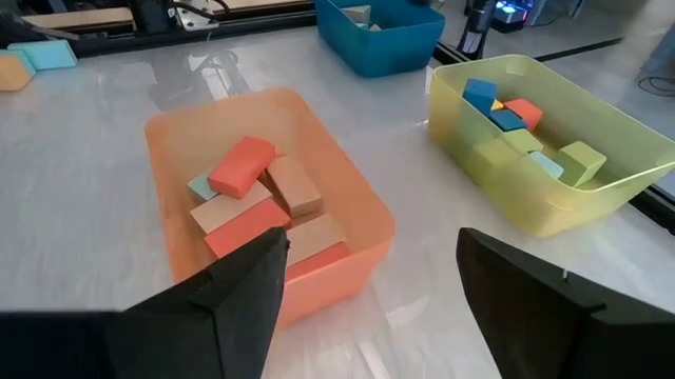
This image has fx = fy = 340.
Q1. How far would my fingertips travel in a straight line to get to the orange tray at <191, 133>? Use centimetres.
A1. 23.0 centimetres

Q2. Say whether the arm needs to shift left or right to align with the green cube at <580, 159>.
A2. Right

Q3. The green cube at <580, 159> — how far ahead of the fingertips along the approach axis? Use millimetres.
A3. 205 millimetres

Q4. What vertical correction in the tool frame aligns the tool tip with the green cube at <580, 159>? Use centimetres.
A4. 2.7 centimetres down

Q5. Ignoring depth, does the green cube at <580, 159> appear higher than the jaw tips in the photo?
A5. Yes

